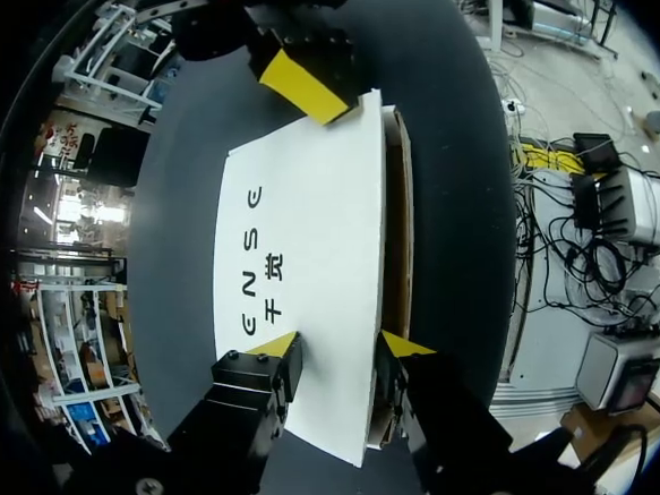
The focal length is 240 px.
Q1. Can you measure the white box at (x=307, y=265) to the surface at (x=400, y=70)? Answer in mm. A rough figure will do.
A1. roughly 181 millimetres

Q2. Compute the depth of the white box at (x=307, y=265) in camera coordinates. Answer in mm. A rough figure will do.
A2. roughly 119 millimetres

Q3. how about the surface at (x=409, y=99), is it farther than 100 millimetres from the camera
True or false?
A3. true

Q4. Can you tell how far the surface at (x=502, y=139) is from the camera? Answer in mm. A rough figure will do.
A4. roughly 121 millimetres

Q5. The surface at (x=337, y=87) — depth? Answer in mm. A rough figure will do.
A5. roughly 91 millimetres

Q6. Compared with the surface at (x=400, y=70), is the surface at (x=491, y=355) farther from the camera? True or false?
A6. false

